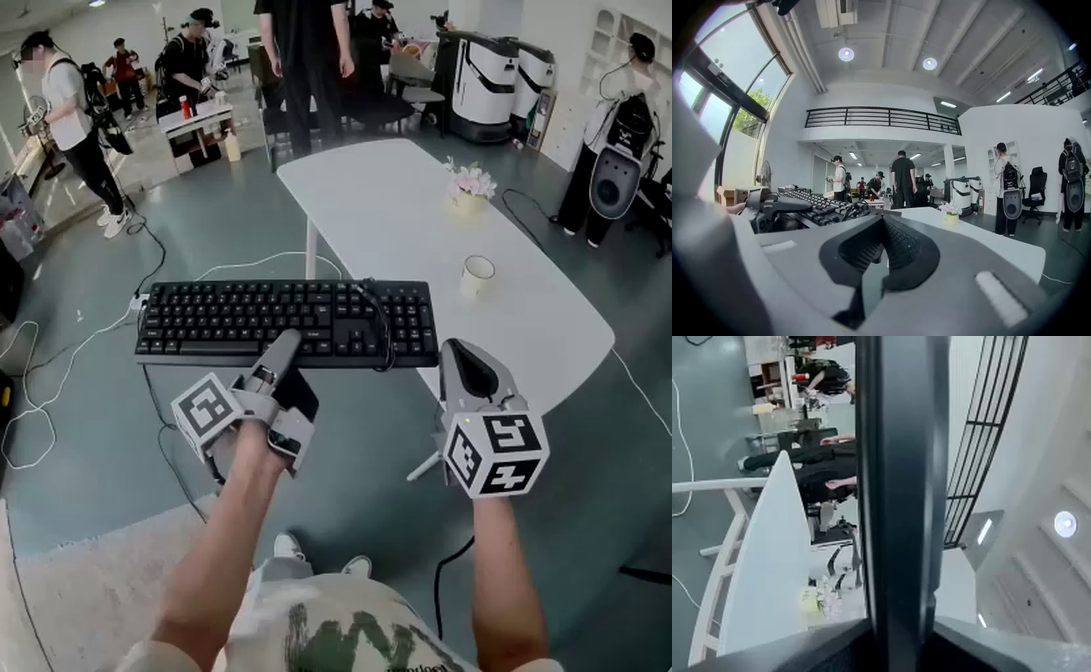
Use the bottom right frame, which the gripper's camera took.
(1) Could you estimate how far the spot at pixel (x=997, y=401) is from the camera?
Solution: Approximately 266cm.
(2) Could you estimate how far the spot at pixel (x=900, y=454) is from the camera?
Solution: Approximately 6cm.
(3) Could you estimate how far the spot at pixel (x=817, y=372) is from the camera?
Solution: Approximately 235cm.
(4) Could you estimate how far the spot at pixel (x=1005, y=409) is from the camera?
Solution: Approximately 275cm.
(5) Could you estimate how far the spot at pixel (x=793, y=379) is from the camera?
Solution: Approximately 206cm.
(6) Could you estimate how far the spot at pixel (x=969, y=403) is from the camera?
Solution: Approximately 248cm.
